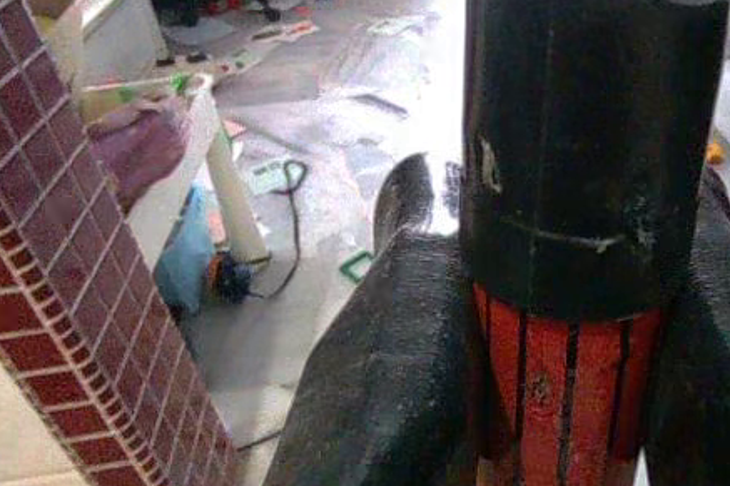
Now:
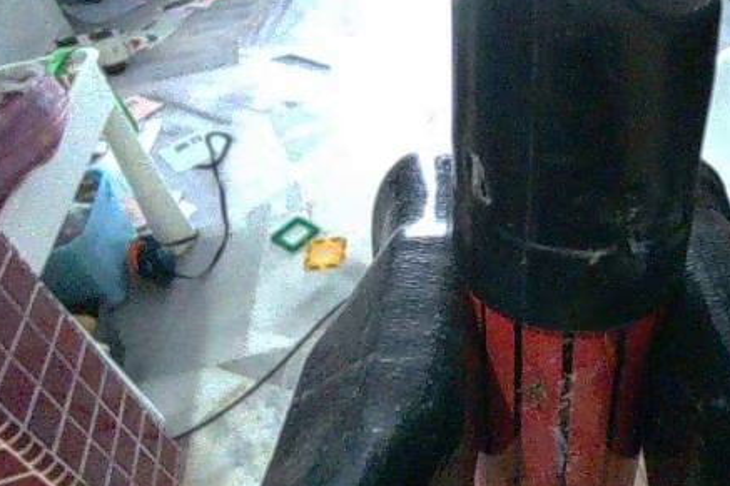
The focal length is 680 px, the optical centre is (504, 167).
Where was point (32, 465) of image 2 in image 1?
[133, 455]
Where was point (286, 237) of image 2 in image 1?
[353, 270]
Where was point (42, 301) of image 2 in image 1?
[155, 303]
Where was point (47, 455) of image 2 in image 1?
[145, 448]
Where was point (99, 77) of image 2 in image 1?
[210, 102]
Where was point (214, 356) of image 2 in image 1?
[278, 375]
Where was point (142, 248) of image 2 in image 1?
[221, 263]
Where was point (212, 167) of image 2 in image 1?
[288, 194]
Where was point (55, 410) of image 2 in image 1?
[155, 406]
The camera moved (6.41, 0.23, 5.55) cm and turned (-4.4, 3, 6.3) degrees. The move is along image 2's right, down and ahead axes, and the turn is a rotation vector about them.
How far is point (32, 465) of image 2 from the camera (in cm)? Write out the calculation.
Match in image 1: (133, 455)
Lens distortion: small
Without the rotation = (133, 455) rotated by (4.4, -3, -6.3) degrees = (130, 443)
Shift in x = 130 - 32 = 98 px
Pixels from centre = 130 - 504 = -374 px
Depth = (focal length * move right - pixels from centre * move ahead) / shift = (680 * 6.41 - (-374) * 5.55) / 98 = (4358.8 - (-2075.7)) / 98 = 6434.5 / 98 = 65.7 cm
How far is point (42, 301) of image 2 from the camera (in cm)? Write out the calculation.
Match in image 1: (155, 303)
Lens distortion: small
Without the rotation = (155, 303) rotated by (4.4, -3, -6.3) degrees = (129, 292)
Shift in x = 129 - 42 = 87 px
Pixels from centre = 129 - 504 = -375 px
Depth = (focal length * move right - pixels from centre * move ahead) / shift = (680 * 6.41 - (-375) * 5.55) / 87 = (4358.8 - (-2081.25)) / 87 = 6440.05 / 87 = 74.0 cm
